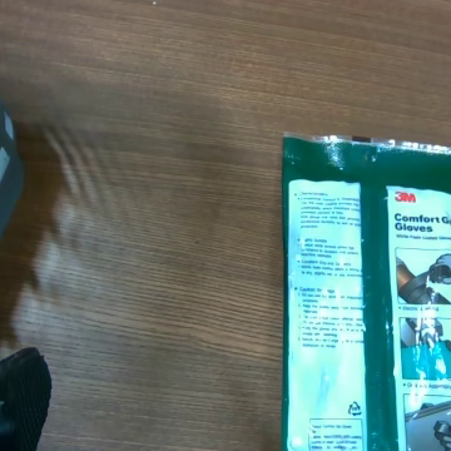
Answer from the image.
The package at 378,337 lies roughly nineteen centimetres from the fingertips.
